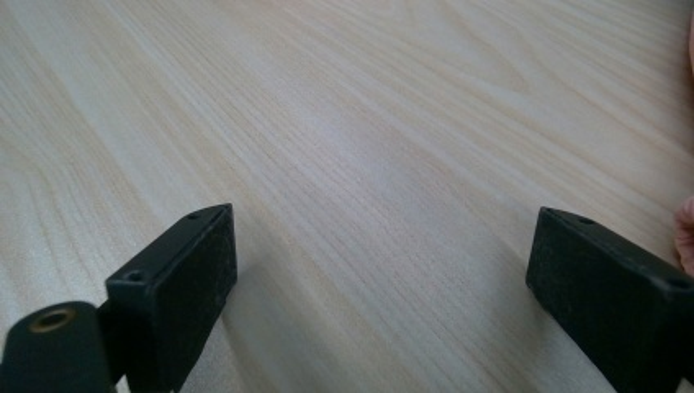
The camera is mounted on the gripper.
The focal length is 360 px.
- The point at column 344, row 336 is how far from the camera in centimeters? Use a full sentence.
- From where the picture was taken, the point at column 344, row 336 is about 9.5 cm away.
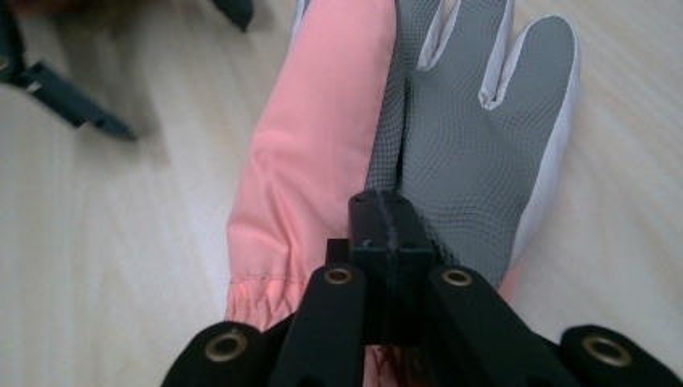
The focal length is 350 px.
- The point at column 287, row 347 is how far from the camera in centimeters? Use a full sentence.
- From where the picture was taken, the point at column 287, row 347 is about 5.3 cm away.
